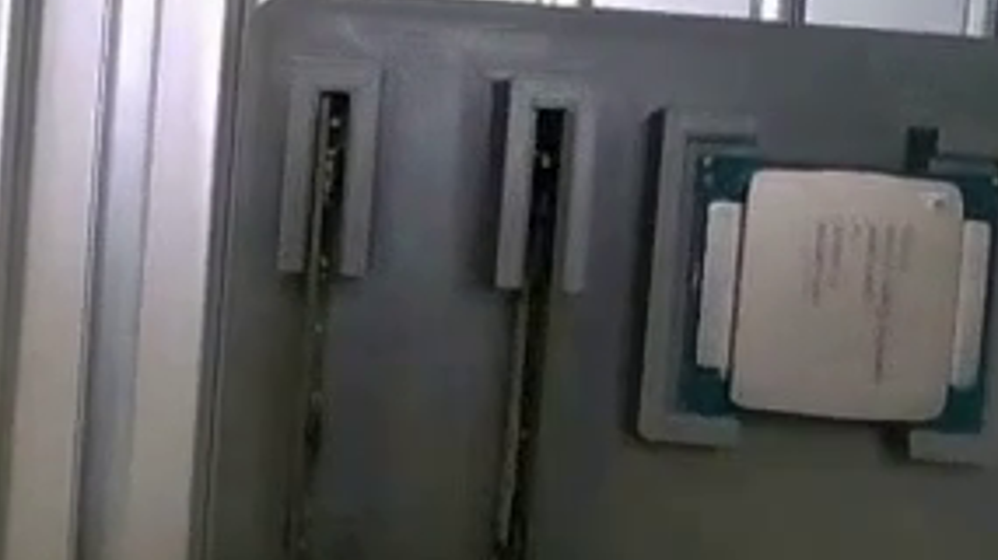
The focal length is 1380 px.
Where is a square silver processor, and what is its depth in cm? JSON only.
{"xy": [842, 320], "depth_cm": 23.6}
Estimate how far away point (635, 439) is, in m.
0.250
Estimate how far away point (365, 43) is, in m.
0.250
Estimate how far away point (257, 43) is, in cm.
25.4
